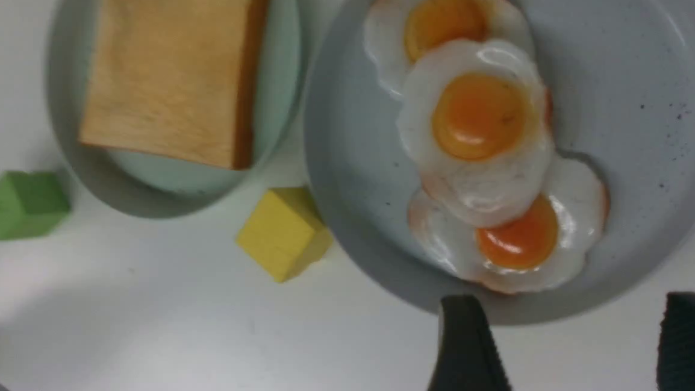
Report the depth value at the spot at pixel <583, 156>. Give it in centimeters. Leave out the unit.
24.8
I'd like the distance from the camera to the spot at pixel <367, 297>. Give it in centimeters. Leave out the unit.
29.4
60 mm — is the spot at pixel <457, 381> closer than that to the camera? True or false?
false
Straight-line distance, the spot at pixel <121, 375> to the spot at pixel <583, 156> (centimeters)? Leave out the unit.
31.5
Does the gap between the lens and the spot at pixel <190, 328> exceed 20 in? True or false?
false
